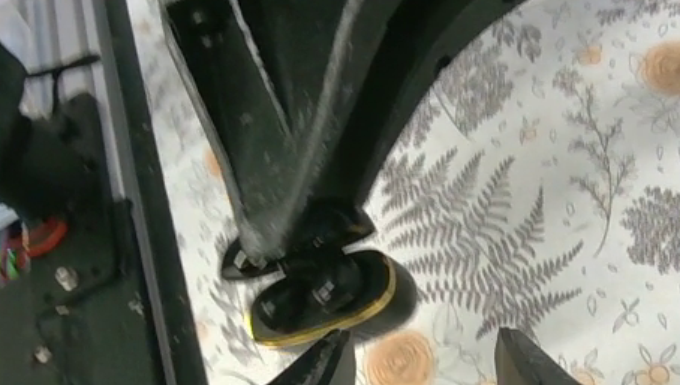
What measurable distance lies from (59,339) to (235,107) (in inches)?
12.89

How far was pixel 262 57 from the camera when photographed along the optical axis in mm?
197

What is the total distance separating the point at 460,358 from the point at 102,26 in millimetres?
489

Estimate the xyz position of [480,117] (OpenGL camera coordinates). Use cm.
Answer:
(9.0, 4.7, -41.2)

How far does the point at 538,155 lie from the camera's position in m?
0.379

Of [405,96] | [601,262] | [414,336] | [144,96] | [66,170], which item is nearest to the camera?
[405,96]

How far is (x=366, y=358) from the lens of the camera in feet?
1.175

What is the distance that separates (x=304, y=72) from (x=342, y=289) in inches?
2.52

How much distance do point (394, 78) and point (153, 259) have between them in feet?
1.019

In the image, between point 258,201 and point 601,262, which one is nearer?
point 258,201

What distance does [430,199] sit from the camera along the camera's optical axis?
1.296 feet

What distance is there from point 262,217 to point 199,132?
1.102 feet

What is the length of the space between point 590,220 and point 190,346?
10.19 inches

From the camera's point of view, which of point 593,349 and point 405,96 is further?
point 593,349

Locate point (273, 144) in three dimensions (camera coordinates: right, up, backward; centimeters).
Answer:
(-1.9, 1.3, -19.5)

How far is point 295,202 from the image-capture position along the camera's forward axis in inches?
7.42

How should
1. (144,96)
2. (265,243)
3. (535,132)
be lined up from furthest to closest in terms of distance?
1. (144,96)
2. (535,132)
3. (265,243)

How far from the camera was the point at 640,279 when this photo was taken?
1.035 feet

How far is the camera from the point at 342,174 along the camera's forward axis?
0.694 feet

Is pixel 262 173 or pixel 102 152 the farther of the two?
pixel 102 152

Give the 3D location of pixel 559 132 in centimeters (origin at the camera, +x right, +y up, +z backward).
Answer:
(13.2, 3.6, -38.1)

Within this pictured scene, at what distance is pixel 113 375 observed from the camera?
0.426 meters

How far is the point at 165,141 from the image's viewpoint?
52.8 centimetres
